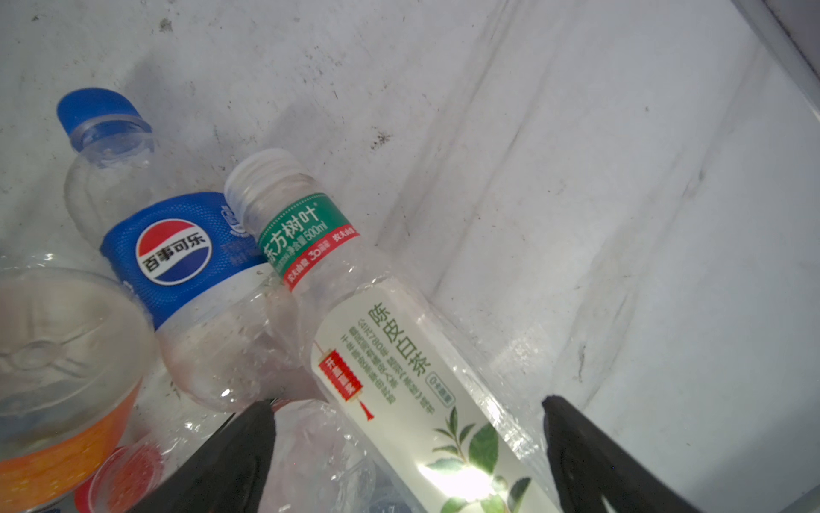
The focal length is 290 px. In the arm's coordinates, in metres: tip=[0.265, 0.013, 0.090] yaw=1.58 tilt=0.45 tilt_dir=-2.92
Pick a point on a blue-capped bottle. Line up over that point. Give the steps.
Blue-capped bottle: at (149, 209)
Where the gripper would land: (405, 394)
Gap right in the image ≈ -0.108 m
Gap up in the image ≈ 0.066 m
Image right, in the arm's axes = (cos(yaw), sin(yaw)) = (cos(1.58), sin(1.58)) = (-0.009, 1.000)
Image up, in the arm's axes = (-sin(yaw), cos(yaw)) = (-1.000, -0.009)
Move = gap right × image right + gap up × image up = -0.108 × (-0.009, 1.000) + 0.066 × (-1.000, -0.009) = (-0.065, -0.109) m
Target = tip + move = (0.265, 0.013) + (-0.065, -0.109) = (0.200, -0.096) m
Length of the move = √((-0.065)² + (-0.109)²) = 0.127 m
Already lined up (within 0.02 m)? 0.127 ≥ 0.02, so no
